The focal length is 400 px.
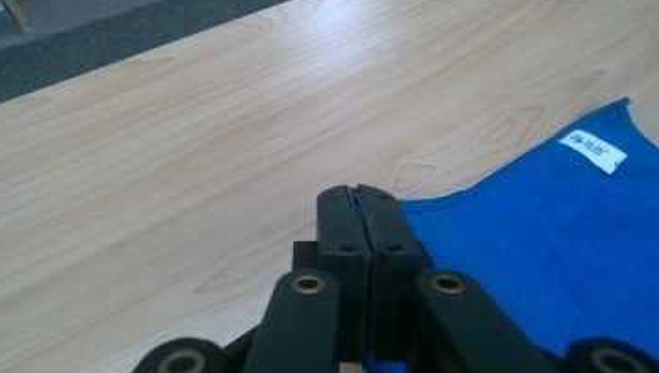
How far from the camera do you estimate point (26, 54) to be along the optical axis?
106.9 cm

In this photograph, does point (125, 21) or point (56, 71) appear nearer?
point (56, 71)

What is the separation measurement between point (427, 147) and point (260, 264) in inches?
5.09

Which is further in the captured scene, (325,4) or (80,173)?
(325,4)

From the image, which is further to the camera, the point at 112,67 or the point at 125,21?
the point at 125,21

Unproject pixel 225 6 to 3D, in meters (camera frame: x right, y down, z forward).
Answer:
(-0.321, -0.554, 1.235)

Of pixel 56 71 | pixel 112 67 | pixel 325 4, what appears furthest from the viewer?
pixel 56 71

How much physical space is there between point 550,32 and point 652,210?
165mm

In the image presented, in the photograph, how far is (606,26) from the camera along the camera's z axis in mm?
343

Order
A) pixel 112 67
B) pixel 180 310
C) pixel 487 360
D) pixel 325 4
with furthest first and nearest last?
pixel 325 4
pixel 112 67
pixel 180 310
pixel 487 360

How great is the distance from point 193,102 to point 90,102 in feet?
0.224

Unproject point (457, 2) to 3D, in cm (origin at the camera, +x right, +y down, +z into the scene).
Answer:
(10.7, -15.4, 34.6)

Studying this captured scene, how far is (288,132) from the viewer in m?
0.260

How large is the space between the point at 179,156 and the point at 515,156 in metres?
0.212

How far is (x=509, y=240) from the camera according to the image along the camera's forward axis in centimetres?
23.0

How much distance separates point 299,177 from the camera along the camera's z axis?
9.55 inches

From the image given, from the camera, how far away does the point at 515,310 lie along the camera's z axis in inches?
8.19

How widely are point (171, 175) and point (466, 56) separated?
230 millimetres

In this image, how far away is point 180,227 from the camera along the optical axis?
0.219 meters

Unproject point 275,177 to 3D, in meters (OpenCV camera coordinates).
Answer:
(-0.033, -0.005, 0.241)

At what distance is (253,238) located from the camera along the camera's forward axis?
219 mm

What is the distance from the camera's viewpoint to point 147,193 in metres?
0.229

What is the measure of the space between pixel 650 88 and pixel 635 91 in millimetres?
13
